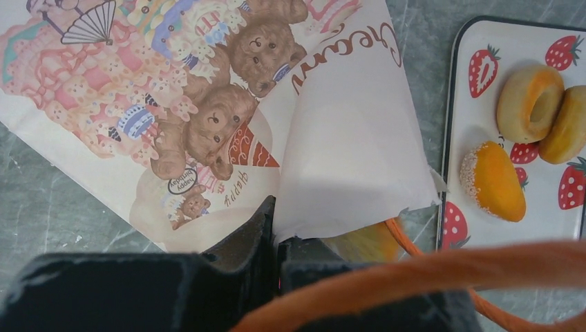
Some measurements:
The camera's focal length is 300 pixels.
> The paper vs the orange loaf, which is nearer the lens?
The paper.
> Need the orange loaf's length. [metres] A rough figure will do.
Around 0.10m.
